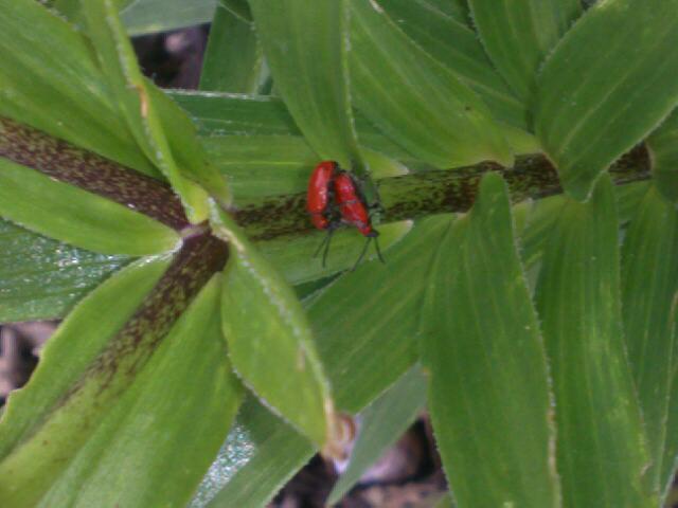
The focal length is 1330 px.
What is the length of the pair of mating beetle at (338, 205) at its widest or tallest, whichever is longer, in cm? Reply in plain English. About 1.2 centimeters, I think.
Before I do anything, I need to know how wide the plant stem at (435, 193) is. Give it in cm. Reply in plain English. I'd say 0.5 centimeters.
Could you tell me the width of the pair of mating beetle at (338, 205), in cm? Reply in plain English. Just about 0.7 centimeters.
Checking: how far is the plant stem at (435, 193) from my camera right now, in cm? Reply in plain English. That's 16.4 centimeters.
